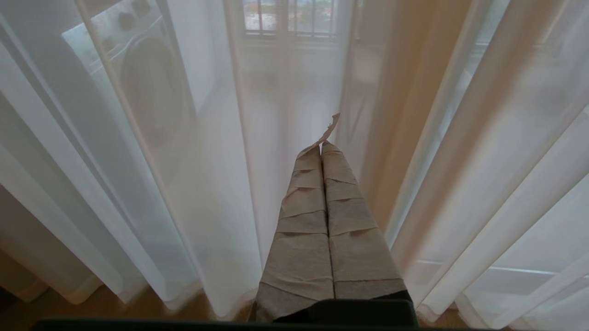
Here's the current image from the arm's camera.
What distance separates pixel (93, 297) from the camera?
A) 25.1 in
B) 14.7 in
C) 42.6 in
=> C
